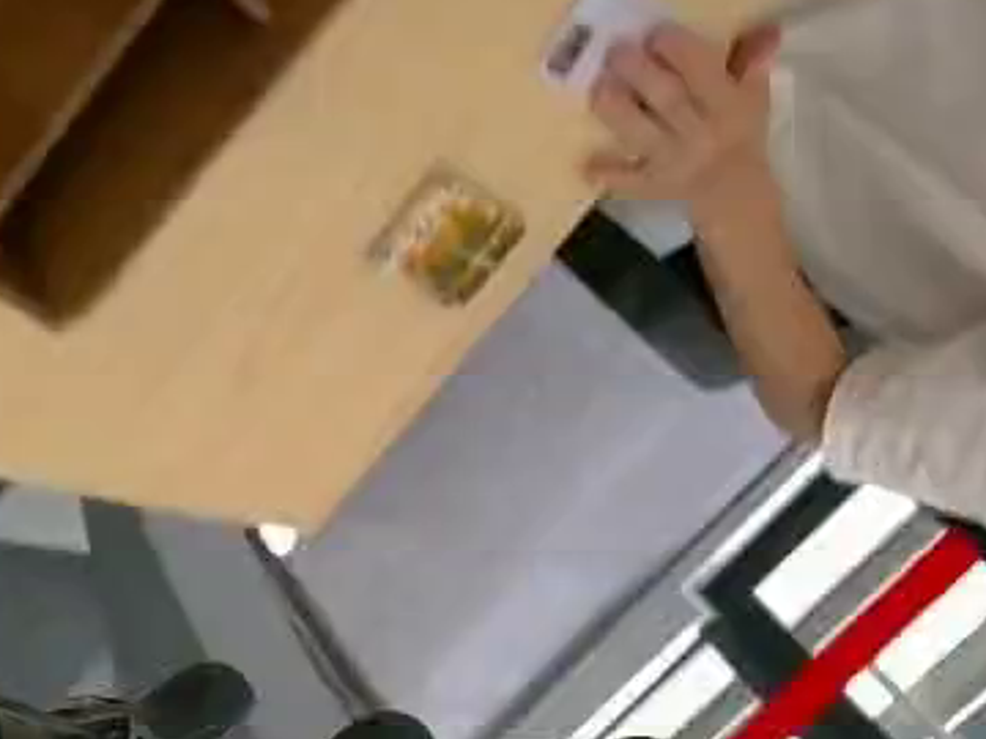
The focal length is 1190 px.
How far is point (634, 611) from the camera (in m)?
3.451
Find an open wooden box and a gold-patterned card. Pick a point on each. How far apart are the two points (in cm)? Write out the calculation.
Open wooden box: at (12, 67), depth ≈ 30.3 cm
Gold-patterned card: at (453, 236), depth ≈ 60.4 cm
Offset in the image plane ≈ 13.3 cm
Depth offset = 60.4 - 30.3 = 30.1 cm
Straight-line distance = √(offset in the image plane² + depth offset²) = √(13.3² + 30.1²) = 32.9 cm
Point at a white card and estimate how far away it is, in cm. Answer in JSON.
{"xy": [601, 23], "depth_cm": 55.8}
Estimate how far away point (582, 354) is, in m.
2.322
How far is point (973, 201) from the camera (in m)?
0.817
